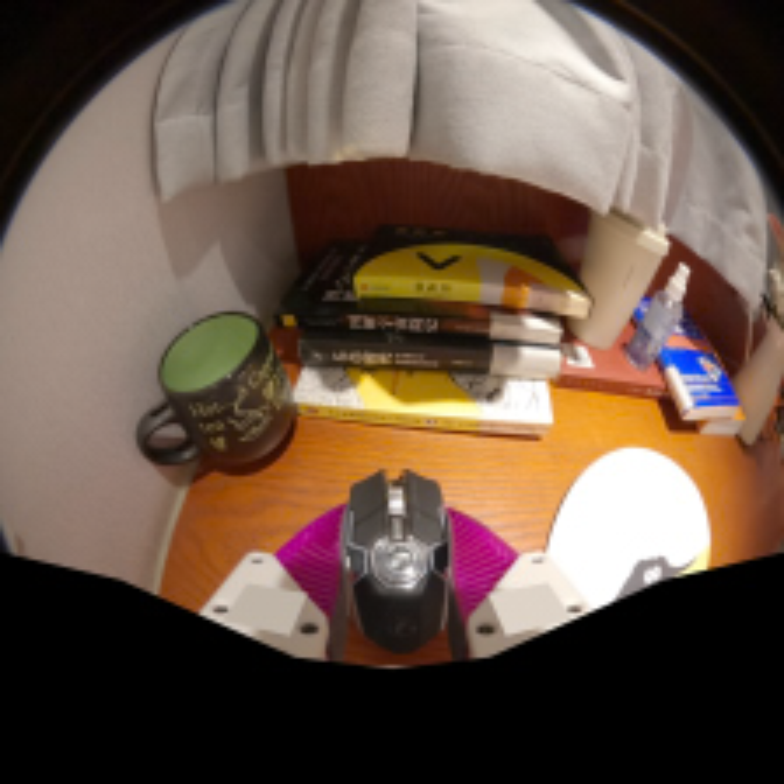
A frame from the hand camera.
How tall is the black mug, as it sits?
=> I'd say 9.9 centimetres.
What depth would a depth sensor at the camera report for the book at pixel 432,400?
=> Estimated at 24.0 centimetres.
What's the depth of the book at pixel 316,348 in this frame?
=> The camera is 24.8 centimetres from the book at pixel 316,348.
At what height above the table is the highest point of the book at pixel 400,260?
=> It reaches 9.6 centimetres.
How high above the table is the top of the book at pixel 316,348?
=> It reaches 5.6 centimetres.
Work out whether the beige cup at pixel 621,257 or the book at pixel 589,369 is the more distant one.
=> The book, by depth.
